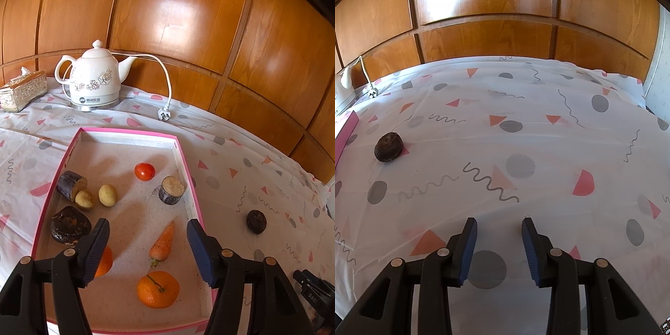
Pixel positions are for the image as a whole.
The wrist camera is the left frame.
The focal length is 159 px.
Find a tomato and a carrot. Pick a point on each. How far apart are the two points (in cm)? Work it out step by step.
Tomato: pixel (144, 172), depth ~ 23.1 cm
Carrot: pixel (162, 243), depth ~ 16.5 cm
Offset across the image ~ 8.5 cm
Depth offset = 23.1 - 16.5 = 6.6 cm
Straight-line distance = sqrt(offset across the image**2 + depth offset**2) = sqrt(8.5**2 + 6.6**2) = 10.8 cm
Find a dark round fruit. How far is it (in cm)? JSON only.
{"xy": [69, 228], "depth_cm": 14.6}
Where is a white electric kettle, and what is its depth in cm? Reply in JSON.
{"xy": [95, 77], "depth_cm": 31.8}
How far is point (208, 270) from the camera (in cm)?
6.7
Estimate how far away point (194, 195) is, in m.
0.208
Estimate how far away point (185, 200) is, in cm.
22.9
